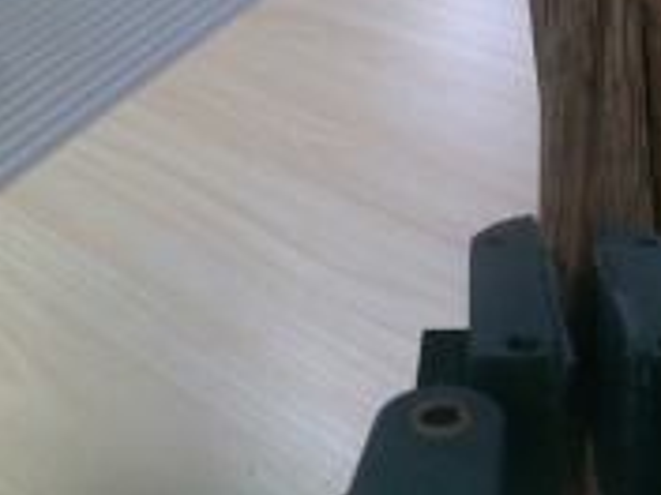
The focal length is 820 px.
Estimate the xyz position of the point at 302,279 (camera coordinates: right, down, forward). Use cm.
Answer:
(-1.0, 1.3, 35.3)

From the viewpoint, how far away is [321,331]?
333 millimetres

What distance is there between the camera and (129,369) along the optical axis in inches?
13.37

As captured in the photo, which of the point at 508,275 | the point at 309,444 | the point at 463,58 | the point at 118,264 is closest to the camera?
the point at 508,275

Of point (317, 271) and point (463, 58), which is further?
point (463, 58)

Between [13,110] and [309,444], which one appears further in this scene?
[13,110]

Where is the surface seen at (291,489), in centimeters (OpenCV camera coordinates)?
(-1.2, 8.4, 29.2)

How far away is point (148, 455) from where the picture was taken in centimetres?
31.3

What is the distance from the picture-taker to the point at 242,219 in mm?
382

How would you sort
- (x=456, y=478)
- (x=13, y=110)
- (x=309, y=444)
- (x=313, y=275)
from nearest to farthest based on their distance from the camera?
(x=456, y=478), (x=309, y=444), (x=313, y=275), (x=13, y=110)

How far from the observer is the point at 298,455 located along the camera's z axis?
30.0 cm

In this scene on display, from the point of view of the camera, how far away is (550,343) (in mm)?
76

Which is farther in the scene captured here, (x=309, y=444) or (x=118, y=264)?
(x=118, y=264)

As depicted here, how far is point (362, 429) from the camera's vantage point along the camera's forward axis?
30.1 cm

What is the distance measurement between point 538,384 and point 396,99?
0.354 m

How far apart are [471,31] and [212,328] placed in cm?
22.1

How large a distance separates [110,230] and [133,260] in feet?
0.079

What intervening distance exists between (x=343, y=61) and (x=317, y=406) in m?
0.210

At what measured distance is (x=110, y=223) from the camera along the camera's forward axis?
395 mm

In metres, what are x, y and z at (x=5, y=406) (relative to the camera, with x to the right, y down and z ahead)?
(-0.121, 0.061, 0.340)

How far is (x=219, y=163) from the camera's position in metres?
0.409

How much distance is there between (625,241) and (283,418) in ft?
0.760

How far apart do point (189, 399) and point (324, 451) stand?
2.32 inches
